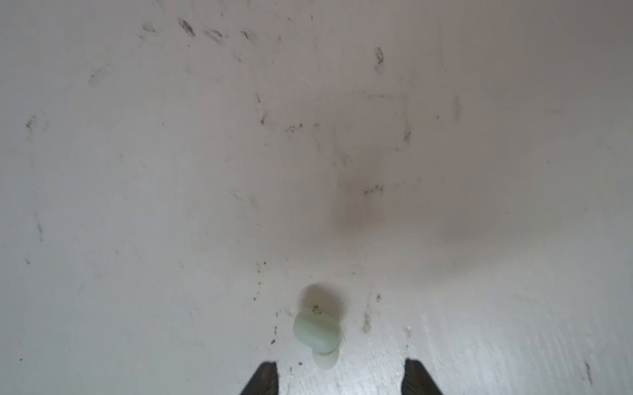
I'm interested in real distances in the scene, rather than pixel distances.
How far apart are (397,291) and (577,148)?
0.096 m

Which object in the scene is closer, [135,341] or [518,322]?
[518,322]

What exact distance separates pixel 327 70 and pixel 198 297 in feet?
0.395

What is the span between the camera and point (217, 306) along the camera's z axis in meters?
0.154

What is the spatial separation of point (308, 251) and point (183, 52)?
0.356ft

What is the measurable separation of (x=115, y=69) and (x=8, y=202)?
0.292 ft

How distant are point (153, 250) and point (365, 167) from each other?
113mm

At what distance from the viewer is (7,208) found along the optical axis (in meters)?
0.175

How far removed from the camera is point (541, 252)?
12.5 centimetres

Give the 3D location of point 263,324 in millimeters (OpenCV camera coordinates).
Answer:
(-25, 58, 149)

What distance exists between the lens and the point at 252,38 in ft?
0.483

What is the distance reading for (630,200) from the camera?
0.118 meters

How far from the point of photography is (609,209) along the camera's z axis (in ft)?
0.392

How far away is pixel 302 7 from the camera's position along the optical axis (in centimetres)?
14.2

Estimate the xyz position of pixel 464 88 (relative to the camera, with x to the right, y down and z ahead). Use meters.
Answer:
(0.065, -0.044, 0.130)

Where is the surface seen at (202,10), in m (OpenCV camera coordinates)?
(-0.053, -0.083, 0.152)

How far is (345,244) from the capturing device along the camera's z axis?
14.1 cm

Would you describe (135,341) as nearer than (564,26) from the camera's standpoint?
No

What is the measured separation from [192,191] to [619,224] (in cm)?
19.3

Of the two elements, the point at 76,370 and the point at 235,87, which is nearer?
the point at 235,87

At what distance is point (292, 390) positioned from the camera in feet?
0.484
